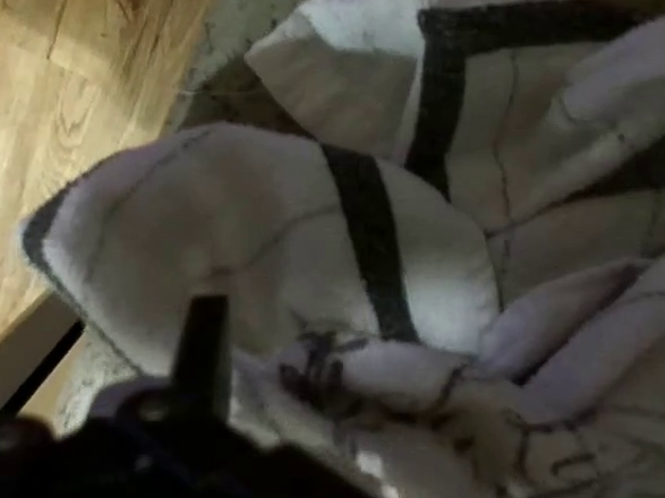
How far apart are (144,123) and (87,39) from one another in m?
0.137

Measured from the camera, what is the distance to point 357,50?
0.221 metres

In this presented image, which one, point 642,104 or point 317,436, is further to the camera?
point 642,104

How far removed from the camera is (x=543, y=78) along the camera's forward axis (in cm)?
21.2

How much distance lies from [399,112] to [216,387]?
11.7 cm

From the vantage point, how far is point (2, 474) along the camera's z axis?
3.88 inches

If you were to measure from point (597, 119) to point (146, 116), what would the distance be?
101.3cm

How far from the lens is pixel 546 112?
21.4 cm

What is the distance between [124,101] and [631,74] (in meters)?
1.026

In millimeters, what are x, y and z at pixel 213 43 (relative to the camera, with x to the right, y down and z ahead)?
(-34, -59, 234)

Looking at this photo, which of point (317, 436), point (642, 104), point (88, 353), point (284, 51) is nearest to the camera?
point (317, 436)

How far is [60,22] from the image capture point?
1.108 m

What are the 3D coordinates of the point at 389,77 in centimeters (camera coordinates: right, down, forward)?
(1.5, -4.6, 22.3)

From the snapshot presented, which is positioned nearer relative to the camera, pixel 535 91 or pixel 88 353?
pixel 535 91

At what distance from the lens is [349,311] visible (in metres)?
0.208

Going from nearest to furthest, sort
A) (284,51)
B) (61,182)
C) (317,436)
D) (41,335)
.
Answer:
(317,436) < (284,51) < (41,335) < (61,182)

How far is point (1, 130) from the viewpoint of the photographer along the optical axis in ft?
3.814

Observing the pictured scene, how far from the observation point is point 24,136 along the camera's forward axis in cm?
116.5

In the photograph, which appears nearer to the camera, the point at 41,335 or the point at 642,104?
the point at 642,104

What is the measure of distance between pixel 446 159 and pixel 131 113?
0.998 meters

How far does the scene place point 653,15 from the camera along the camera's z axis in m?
0.225

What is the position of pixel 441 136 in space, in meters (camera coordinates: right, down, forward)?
(0.028, -0.030, 0.218)

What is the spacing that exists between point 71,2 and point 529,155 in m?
1.016
